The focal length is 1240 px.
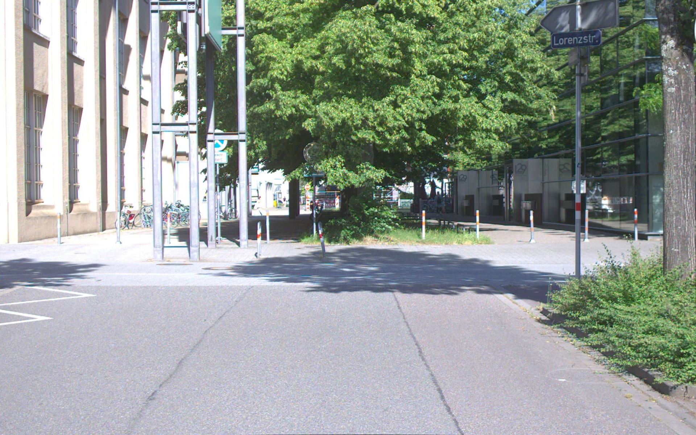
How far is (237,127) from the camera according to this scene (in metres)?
36.9

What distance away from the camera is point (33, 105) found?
3609 cm

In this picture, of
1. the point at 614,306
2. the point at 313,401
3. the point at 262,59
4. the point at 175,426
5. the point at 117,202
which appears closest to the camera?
the point at 175,426

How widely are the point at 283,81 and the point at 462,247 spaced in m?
6.54

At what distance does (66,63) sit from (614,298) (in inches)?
1270

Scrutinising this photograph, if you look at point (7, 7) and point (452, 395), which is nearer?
point (452, 395)

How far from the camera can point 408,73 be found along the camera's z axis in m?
31.7

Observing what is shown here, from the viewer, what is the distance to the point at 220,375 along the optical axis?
10.2m

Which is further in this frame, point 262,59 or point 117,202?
point 117,202

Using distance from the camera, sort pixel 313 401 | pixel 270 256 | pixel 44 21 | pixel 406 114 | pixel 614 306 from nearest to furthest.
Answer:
pixel 313 401 < pixel 614 306 < pixel 270 256 < pixel 406 114 < pixel 44 21

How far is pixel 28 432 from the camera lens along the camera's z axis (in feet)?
26.7

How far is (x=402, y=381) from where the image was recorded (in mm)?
9915

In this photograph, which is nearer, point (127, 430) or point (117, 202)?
point (127, 430)

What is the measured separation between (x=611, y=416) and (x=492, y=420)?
2.66 feet

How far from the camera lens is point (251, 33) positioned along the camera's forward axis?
33130 millimetres

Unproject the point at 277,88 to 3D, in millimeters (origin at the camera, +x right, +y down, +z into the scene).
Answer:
(-1985, -3635, 36407)

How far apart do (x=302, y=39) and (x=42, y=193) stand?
1129 cm

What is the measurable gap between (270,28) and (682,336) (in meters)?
26.5

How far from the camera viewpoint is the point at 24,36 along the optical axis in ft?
116

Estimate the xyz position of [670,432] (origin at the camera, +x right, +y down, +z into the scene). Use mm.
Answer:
(2085, 1400, 7980)

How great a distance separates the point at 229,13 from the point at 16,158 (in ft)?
26.6

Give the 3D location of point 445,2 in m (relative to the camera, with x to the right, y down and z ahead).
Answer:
(2.65, -5.56, 32.99)

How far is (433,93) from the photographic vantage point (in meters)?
32.2
